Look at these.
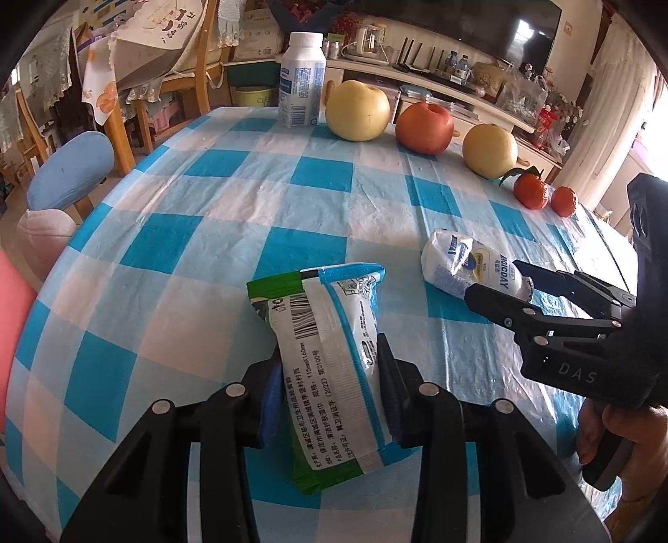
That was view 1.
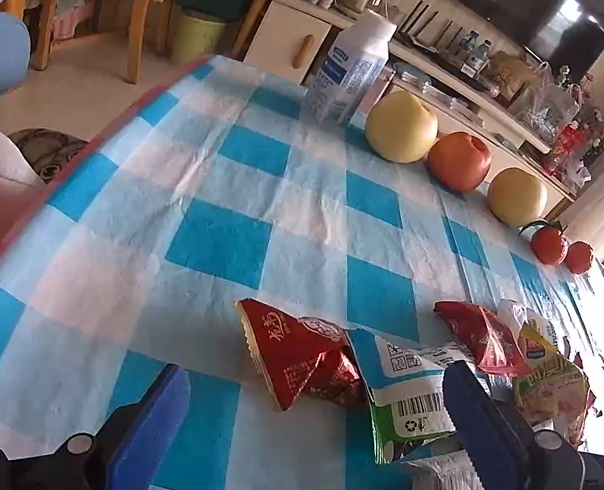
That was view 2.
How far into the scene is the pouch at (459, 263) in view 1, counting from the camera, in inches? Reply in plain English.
Relative to the camera, the pouch at (459, 263) in view 1 sits at a depth of 6.1 inches.
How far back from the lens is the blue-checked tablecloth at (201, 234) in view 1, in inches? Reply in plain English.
Seen from the camera, the blue-checked tablecloth at (201, 234) in view 1 lies at a depth of 6.6 inches.
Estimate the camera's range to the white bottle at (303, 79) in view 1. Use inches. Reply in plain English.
The white bottle at (303, 79) in view 1 lies at roughly 9.5 inches from the camera.
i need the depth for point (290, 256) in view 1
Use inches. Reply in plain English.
Along the camera's viewing axis, point (290, 256) in view 1 is 6.6 inches out.
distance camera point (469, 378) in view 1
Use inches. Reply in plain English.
Measured from the camera, point (469, 378) in view 1 is 5.2 inches away.
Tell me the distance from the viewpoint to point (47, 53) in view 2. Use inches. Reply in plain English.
Point (47, 53) in view 2 has a depth from the camera of 39.7 inches.
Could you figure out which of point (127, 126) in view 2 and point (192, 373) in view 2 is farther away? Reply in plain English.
As for point (127, 126) in view 2 and point (192, 373) in view 2, the farther away is point (127, 126) in view 2.
